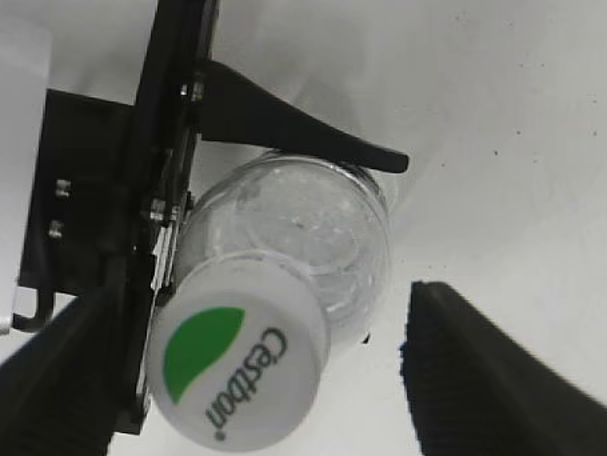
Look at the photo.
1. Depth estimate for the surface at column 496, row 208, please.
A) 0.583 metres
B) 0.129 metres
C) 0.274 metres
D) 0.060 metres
C
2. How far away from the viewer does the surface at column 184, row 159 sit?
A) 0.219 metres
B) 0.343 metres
A
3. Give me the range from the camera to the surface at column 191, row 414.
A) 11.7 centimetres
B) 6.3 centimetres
A
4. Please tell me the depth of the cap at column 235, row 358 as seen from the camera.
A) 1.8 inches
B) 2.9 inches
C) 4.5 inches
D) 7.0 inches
C
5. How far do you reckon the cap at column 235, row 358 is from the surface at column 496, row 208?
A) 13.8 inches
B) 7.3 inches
B
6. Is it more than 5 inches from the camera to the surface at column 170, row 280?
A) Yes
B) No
A
